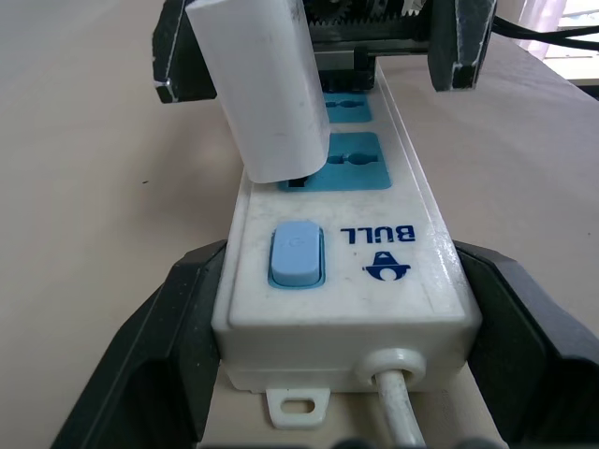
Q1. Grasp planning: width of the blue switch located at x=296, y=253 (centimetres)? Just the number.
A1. 1.2

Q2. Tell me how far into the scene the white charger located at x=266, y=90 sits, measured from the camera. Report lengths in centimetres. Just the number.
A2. 8.2

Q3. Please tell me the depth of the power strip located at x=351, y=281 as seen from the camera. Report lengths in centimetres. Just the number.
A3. 8.3

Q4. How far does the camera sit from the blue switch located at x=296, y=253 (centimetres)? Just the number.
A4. 8.5

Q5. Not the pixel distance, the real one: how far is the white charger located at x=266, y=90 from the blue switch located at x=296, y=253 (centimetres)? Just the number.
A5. 3.7

